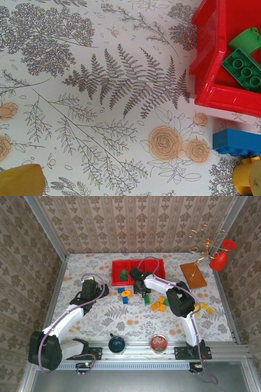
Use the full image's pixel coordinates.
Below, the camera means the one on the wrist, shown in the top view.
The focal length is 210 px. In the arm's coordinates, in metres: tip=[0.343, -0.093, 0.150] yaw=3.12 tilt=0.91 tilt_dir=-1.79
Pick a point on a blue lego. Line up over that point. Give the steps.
Blue lego: at (239, 142)
Going straight down, the gripper lands at: (114, 183)
Offset right in the image ≈ 0.130 m
Offset up in the image ≈ 0.040 m
Image right, in the arm's axes = (cos(yaw), sin(yaw)) = (cos(3.12), sin(3.12)) = (-1.000, 0.022)
Image up, in the arm's axes = (-sin(yaw), cos(yaw)) = (-0.022, -1.000)
Move = offset right × image right + offset up × image up = 0.130 × (-1.000, 0.022) + 0.040 × (-0.022, -1.000) = (-0.131, -0.037) m
Goal = tip + move = (0.343, -0.093) + (-0.131, -0.037) = (0.212, -0.130) m
Length of the move = √((-0.131)² + (-0.037)²) = 0.136 m
Lined up before the move (within 0.02 m)? 0.136 ≥ 0.02, so no
